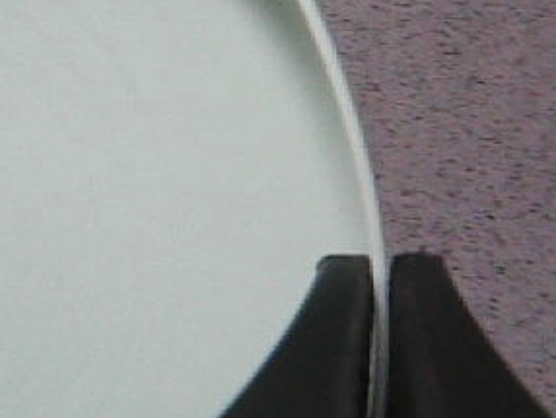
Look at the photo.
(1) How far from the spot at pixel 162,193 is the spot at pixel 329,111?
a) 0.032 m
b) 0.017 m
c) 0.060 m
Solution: a
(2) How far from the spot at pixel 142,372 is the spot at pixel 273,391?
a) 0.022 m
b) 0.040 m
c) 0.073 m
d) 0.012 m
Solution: c
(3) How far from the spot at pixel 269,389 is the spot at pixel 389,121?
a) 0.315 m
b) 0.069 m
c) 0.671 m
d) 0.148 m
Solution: a
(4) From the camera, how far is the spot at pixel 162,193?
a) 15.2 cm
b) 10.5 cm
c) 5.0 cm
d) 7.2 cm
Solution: a
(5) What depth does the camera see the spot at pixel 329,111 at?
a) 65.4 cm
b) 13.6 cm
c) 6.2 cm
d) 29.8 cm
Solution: b
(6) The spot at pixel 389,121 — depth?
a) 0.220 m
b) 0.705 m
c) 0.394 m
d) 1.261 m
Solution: c
